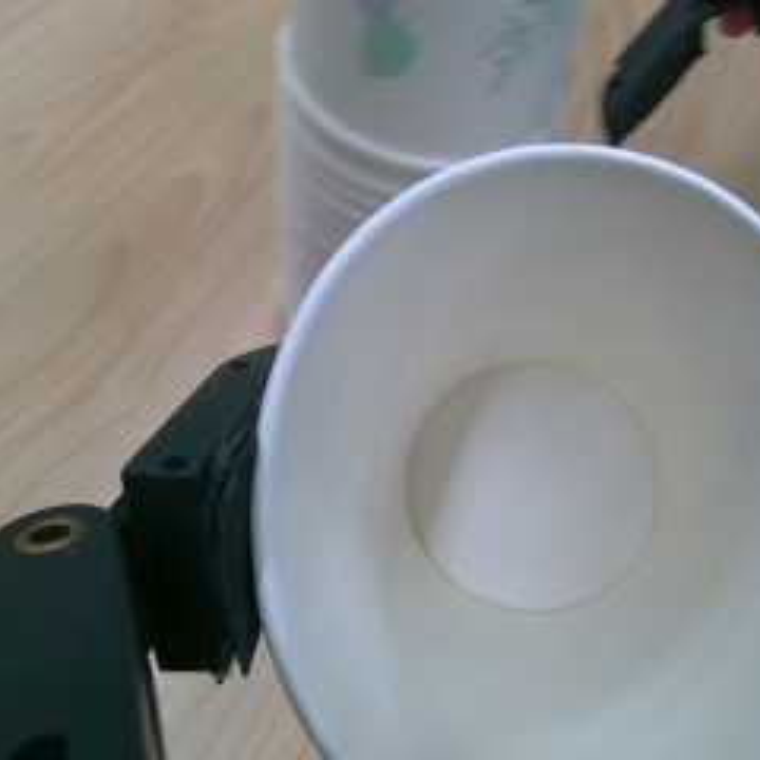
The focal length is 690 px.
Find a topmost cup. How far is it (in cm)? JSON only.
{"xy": [432, 71], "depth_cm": 13.9}
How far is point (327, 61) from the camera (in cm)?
14.7
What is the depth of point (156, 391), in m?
0.23
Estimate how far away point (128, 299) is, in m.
0.24
